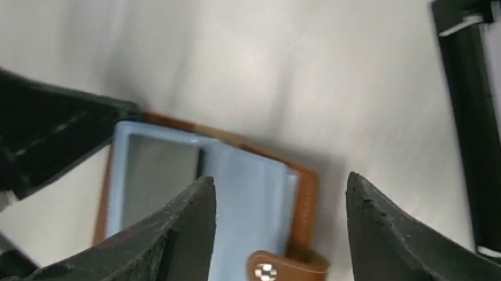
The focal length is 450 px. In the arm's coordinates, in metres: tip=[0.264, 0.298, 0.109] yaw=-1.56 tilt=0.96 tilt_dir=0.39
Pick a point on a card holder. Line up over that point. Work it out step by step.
Card holder: pixel (294, 275)
Going straight down, the gripper lands at: (367, 162)
Error right in the image: about -0.030 m
Error up in the image: about -0.056 m
Image right, in the arm's axes = (cos(yaw), sin(yaw)) = (cos(-1.56), sin(-1.56)) = (0.011, -1.000)
Image up, in the arm's axes = (-sin(yaw), cos(yaw)) = (1.000, 0.011)
Move = error right * image right + error up * image up = -0.030 * (0.011, -1.000) + (-0.056) * (1.000, 0.011) = (-0.056, 0.029) m
Goal = tip + move = (0.264, 0.298) + (-0.056, 0.029) = (0.208, 0.327) m
Distance to move = sqrt((-0.056)^2 + 0.029^2) = 0.063 m
Lined up already (within 0.02 m)? 0.063 >= 0.02, so no
